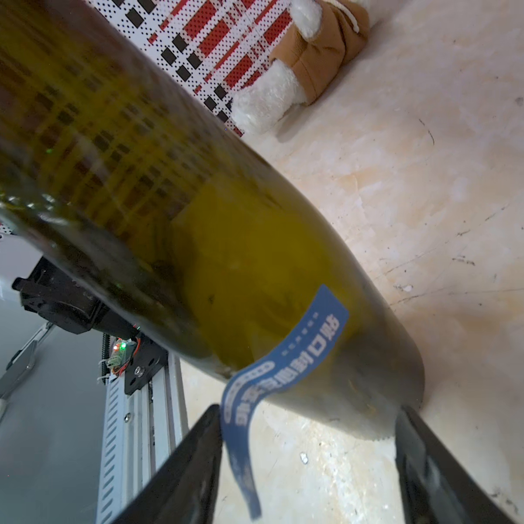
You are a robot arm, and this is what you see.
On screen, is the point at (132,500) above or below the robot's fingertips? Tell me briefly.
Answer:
The point at (132,500) appears below the robot's fingertips in the 2D image.
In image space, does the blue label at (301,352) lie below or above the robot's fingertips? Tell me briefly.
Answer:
In the image, the blue label at (301,352) is above the robot's fingertips.
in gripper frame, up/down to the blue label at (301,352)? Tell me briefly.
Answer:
Offset is 2.0 centimetres up.
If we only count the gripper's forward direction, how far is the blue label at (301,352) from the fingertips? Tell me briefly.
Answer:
0.9 centimetres along the approach axis.
